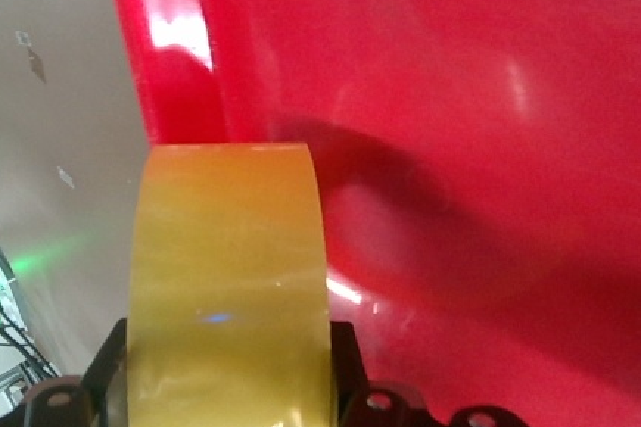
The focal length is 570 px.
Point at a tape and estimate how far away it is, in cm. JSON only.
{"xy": [229, 304], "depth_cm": 14.2}
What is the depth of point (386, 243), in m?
0.208
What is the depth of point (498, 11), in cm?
14.1
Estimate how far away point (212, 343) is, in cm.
13.9
